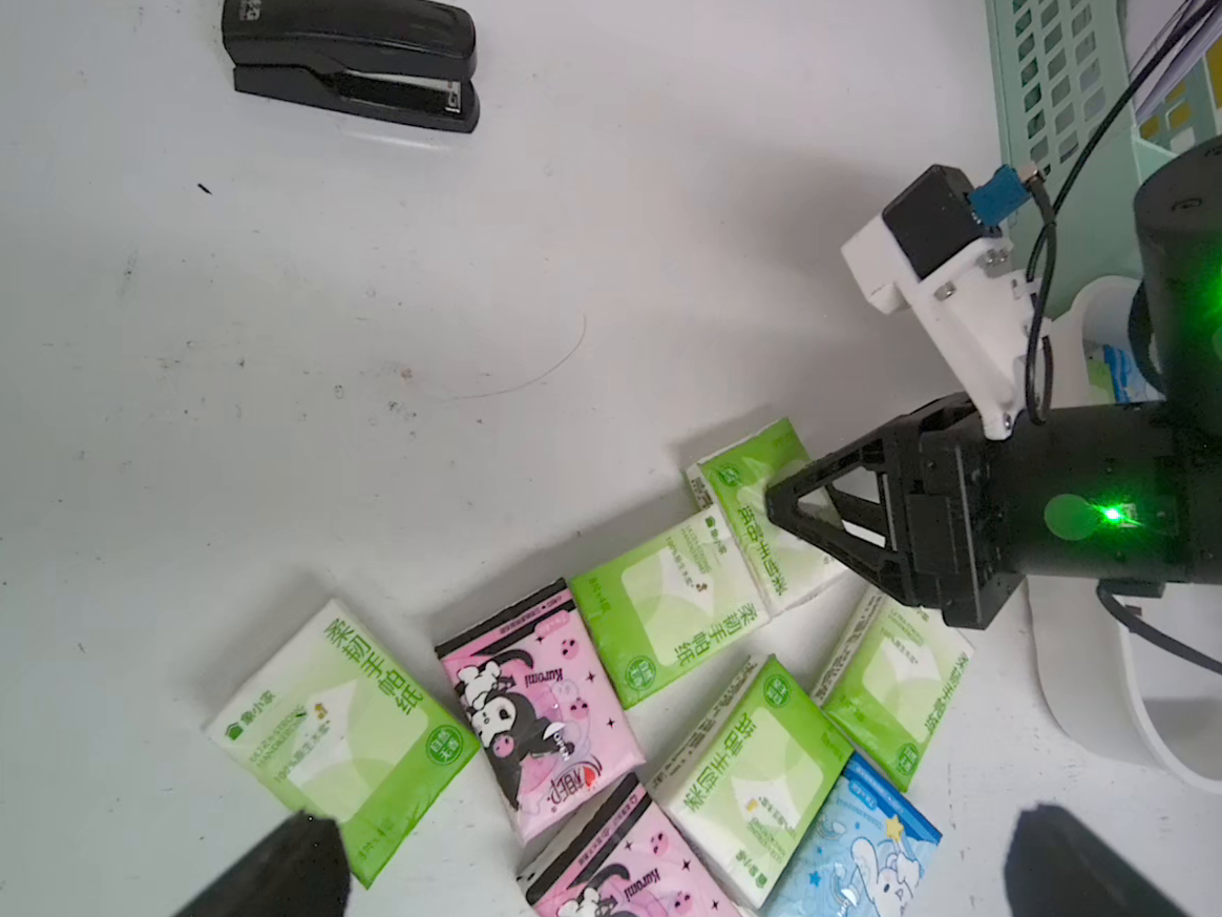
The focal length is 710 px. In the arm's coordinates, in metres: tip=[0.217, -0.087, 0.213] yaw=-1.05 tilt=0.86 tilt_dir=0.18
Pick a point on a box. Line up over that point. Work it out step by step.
Box: pixel (745, 782)
Where the gripper would land: (503, 753)
Error right in the image: about 0.094 m
Error up in the image: about -0.013 m
Image right, in the arm's axes = (cos(yaw), sin(yaw)) = (cos(-1.05), sin(-1.05)) = (0.498, -0.867)
Image up, in the arm's axes = (-sin(yaw), cos(yaw)) = (0.867, 0.498)
Move = error right * image right + error up * image up = 0.094 * (0.498, -0.867) + (-0.013) * (0.867, 0.498) = (0.036, -0.088) m
Goal = tip + move = (0.217, -0.087) + (0.036, -0.088) = (0.253, -0.175) m
Length of the move = sqrt(0.036^2 + (-0.088)^2) = 0.095 m
Lined up before the move (within 0.02 m)? 0.095 >= 0.02, so no
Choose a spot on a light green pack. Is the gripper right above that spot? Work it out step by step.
Light green pack: pixel (340, 733)
Where the gripper would land: (503, 753)
Error right in the image: about -0.055 m
Error up in the image: about 0.007 m
Image right, in the arm's axes = (cos(yaw), sin(yaw)) = (cos(-1.05), sin(-1.05)) = (0.498, -0.867)
Image up, in the arm's axes = (-sin(yaw), cos(yaw)) = (0.867, 0.498)
Move = error right * image right + error up * image up = -0.055 * (0.498, -0.867) + 0.007 * (0.867, 0.498) = (-0.021, 0.051) m
Goal = tip + move = (0.217, -0.087) + (-0.021, 0.051) = (0.196, -0.036) m
Length of the move = sqrt((-0.021)^2 + 0.051^2) = 0.055 m
Lined up (within 0.02 m)? 0.055 >= 0.02, so no
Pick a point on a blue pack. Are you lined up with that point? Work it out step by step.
Blue pack: pixel (837, 909)
Where the gripper would land: (503, 753)
Error right in the image: about 0.132 m
Error up in the image: about -0.057 m
Image right, in the arm's axes = (cos(yaw), sin(yaw)) = (cos(-1.05), sin(-1.05)) = (0.498, -0.867)
Image up, in the arm's axes = (-sin(yaw), cos(yaw)) = (0.867, 0.498)
Move = error right * image right + error up * image up = 0.132 * (0.498, -0.867) + (-0.057) * (0.867, 0.498) = (0.016, -0.143) m
Goal = tip + move = (0.217, -0.087) + (0.016, -0.143) = (0.233, -0.230) m
Length of the move = sqrt(0.016^2 + (-0.143)^2) = 0.144 m
Lined up (within 0.02 m)? 0.144 >= 0.02, so no
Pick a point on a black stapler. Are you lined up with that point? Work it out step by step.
Black stapler: pixel (375, 55)
Where the gripper would land: (503, 753)
Error right in the image: about -0.074 m
Error up in the image: about 0.264 m
Image right, in the arm's axes = (cos(yaw), sin(yaw)) = (cos(-1.05), sin(-1.05)) = (0.498, -0.867)
Image up, in the arm's axes = (-sin(yaw), cos(yaw)) = (0.867, 0.498)
Move = error right * image right + error up * image up = -0.074 * (0.498, -0.867) + 0.264 * (0.867, 0.498) = (0.192, 0.196) m
Goal = tip + move = (0.217, -0.087) + (0.192, 0.196) = (0.409, 0.109) m
Length of the move = sqrt(0.192^2 + 0.196^2) = 0.274 m
Lined up (within 0.02 m)? 0.274 >= 0.02, so no
